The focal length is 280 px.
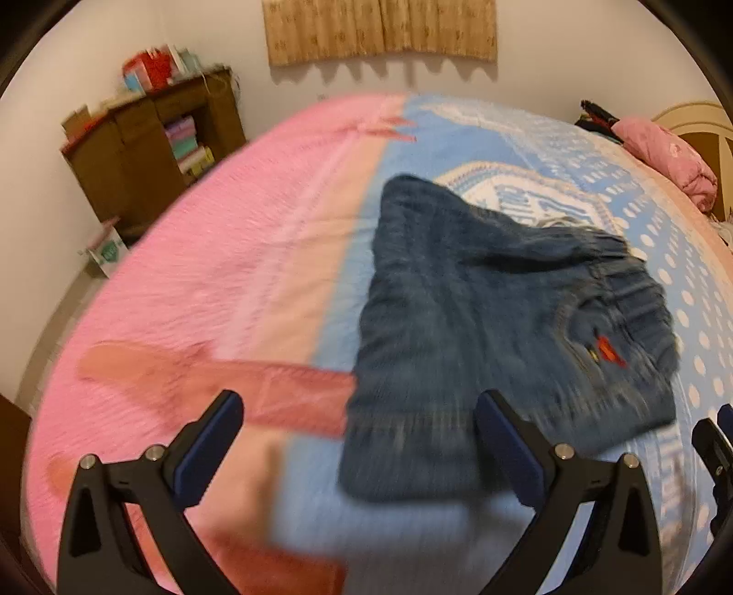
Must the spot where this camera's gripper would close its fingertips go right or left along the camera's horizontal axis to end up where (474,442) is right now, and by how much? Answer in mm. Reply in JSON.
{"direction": "right", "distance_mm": 55}

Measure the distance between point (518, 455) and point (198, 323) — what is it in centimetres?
21.4

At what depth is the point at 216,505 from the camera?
4.60 inches

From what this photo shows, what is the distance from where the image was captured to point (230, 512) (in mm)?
116

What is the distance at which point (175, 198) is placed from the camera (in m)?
1.28

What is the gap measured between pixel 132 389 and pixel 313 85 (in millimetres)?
2079

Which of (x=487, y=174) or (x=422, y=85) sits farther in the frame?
(x=422, y=85)

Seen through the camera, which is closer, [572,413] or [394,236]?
[572,413]

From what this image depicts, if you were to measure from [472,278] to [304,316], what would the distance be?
12.3 centimetres

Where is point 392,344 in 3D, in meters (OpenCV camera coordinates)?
(0.018, 0.017, 0.147)

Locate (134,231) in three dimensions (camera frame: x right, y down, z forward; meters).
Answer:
(-1.143, -0.409, 1.042)

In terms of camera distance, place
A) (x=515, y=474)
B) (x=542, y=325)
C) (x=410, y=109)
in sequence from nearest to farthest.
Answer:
(x=515, y=474) < (x=542, y=325) < (x=410, y=109)

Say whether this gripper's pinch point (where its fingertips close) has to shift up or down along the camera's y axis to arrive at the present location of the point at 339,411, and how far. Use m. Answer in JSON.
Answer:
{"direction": "down", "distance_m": 0.025}

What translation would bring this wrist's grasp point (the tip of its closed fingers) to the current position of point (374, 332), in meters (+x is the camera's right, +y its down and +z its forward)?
(0.008, -0.023, 0.023)

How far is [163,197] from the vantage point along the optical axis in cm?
118.7

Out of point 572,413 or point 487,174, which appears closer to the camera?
point 572,413

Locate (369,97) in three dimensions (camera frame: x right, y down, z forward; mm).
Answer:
(33, -740, 759)

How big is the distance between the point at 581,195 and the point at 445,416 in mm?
475

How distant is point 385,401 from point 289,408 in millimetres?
63

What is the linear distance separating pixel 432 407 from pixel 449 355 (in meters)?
0.03

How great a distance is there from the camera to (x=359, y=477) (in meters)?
0.12

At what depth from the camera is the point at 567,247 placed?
184 mm

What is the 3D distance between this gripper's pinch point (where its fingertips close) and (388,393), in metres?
0.02

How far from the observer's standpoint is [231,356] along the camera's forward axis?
175 millimetres

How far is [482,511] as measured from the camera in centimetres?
10.5

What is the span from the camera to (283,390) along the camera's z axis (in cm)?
16.5

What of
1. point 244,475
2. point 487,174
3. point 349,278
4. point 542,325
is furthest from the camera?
point 487,174
